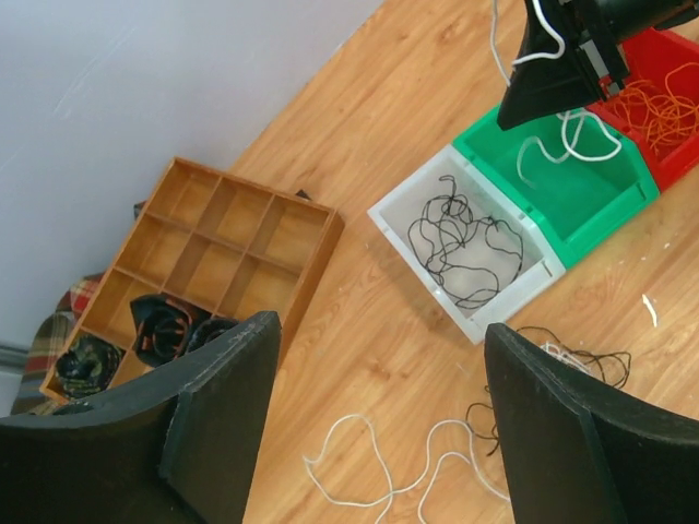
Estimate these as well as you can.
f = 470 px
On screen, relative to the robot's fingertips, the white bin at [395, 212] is higher.
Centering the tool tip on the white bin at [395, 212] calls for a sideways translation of 1 centimeter to the right.
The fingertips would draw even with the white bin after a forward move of 32 centimeters.
